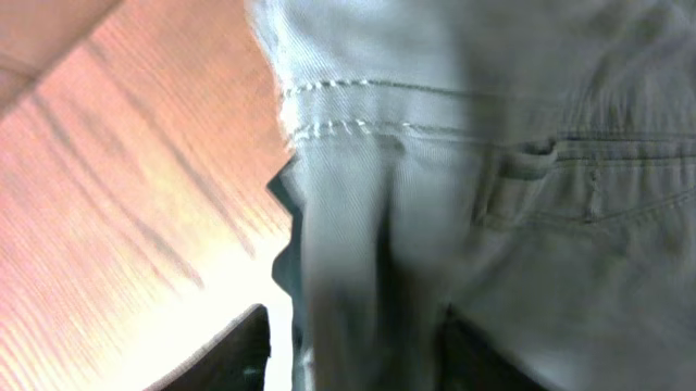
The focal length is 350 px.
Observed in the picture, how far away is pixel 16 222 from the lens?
1.025 ft

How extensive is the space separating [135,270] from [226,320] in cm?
9.1

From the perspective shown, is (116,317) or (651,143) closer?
(651,143)

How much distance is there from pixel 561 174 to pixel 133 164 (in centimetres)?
34.5

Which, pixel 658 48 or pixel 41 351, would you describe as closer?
pixel 658 48

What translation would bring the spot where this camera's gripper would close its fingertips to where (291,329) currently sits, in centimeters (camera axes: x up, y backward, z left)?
(-7.2, -18.4, 4.6)

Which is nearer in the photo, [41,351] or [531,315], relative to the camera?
[531,315]

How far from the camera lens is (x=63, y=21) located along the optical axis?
304mm

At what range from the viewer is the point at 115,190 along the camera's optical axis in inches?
11.95

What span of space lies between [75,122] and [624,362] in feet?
1.586

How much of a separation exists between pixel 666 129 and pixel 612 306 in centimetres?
13.6

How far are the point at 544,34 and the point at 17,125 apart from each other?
1.490 feet

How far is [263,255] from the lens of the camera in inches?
11.22

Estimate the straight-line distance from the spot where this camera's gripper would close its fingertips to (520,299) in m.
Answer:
0.207

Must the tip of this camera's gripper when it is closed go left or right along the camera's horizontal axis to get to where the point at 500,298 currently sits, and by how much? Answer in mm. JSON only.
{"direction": "right", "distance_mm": 110}

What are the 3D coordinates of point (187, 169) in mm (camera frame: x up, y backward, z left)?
(22, -297, 138)

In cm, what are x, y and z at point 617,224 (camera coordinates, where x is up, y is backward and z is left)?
(-2.1, -25.6, -19.5)

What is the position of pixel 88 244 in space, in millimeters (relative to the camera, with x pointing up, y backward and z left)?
(-42, -304, 228)

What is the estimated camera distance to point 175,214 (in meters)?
0.296

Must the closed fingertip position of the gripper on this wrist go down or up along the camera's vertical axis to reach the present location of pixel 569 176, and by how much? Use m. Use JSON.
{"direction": "up", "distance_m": 0.048}

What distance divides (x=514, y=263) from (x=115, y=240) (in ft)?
1.066

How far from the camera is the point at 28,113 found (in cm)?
31.7

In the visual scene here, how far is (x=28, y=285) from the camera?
0.307 meters

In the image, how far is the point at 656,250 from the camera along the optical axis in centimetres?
25.5

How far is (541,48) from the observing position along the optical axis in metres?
0.262
